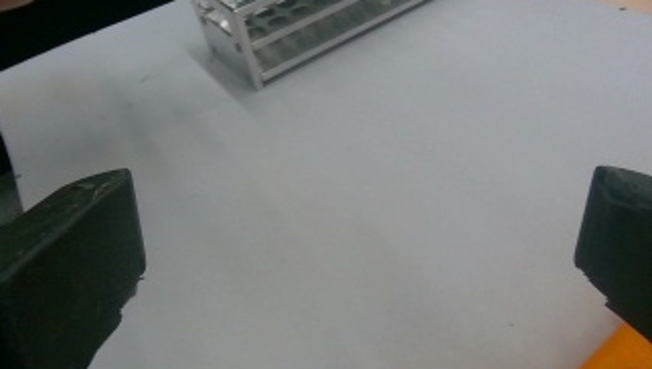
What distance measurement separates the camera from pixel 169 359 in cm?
22.4

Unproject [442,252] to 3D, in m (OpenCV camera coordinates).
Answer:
(0.065, 0.038, 0.243)

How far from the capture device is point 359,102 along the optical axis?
347 millimetres

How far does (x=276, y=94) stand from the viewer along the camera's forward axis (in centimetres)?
37.1

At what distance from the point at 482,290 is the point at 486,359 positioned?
36mm

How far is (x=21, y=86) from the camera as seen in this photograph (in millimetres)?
450

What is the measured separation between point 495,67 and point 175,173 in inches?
10.32

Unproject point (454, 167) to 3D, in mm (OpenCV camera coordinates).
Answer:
(84, -11, 286)

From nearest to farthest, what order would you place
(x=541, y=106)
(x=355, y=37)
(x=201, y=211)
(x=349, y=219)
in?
(x=349, y=219) < (x=201, y=211) < (x=541, y=106) < (x=355, y=37)

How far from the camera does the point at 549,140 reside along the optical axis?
289mm

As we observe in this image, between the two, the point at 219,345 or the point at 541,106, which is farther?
the point at 541,106

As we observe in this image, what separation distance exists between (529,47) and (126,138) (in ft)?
1.12

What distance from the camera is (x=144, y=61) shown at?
1.457 feet

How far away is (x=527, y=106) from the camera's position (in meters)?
0.32

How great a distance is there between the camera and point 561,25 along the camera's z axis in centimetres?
38.0

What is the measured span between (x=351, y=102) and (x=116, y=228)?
287mm

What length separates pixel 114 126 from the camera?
0.37 m

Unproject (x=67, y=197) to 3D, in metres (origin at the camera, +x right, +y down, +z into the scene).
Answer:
(-0.043, 0.002, 0.073)

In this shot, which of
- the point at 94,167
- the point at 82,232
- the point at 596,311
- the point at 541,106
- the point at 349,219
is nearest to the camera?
the point at 82,232

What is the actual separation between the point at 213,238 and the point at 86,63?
307 millimetres

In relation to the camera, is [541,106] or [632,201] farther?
[541,106]

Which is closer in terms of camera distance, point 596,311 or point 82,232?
point 82,232

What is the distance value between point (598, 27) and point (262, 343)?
370 millimetres
